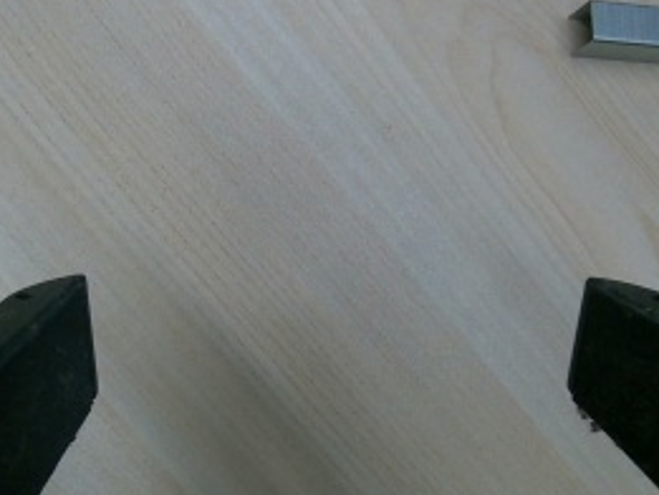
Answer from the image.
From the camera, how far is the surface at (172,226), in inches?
5.4 in
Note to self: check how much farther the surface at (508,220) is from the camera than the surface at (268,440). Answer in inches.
1.0 in
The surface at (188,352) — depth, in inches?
5.3 in
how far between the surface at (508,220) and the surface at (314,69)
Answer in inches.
2.7 in
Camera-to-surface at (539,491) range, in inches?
6.1 in
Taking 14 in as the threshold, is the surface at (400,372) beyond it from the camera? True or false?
false
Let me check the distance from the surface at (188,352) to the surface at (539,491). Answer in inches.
4.1 in
